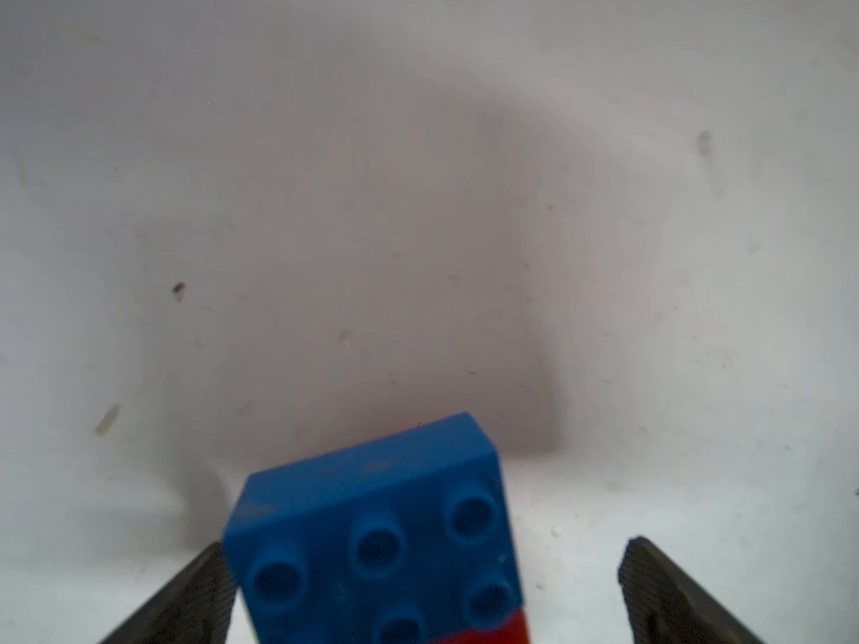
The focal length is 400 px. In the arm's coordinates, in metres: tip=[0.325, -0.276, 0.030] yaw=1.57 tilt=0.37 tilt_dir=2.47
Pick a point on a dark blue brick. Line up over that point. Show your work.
Dark blue brick: at (381, 573)
Going straight down, the gripper lands at: (424, 556)
Gap right in the picture ≈ -0.012 m
Gap up in the picture ≈ 0.015 m (measured parallel to the ground, though from here the point appears below the landing spot)
Picture right, in the arm's axes = (cos(yaw), sin(yaw)) = (cos(1.57), sin(1.57)) = (0.001, 1.000)
Picture up, in the arm's axes = (-sin(yaw), cos(yaw)) = (-1.000, 0.001)
Move = gap right * picture right + gap up * picture up = -0.012 * (0.001, 1.000) + 0.015 * (-1.000, 0.001) = (-0.015, -0.012) m
Target = tip + move = (0.325, -0.276) + (-0.015, -0.012) = (0.310, -0.288) m
Length of the move = sqrt((-0.015)^2 + (-0.012)^2) = 0.019 m
Lined up already (within 0.02 m)? 0.019 < 0.02, so yes
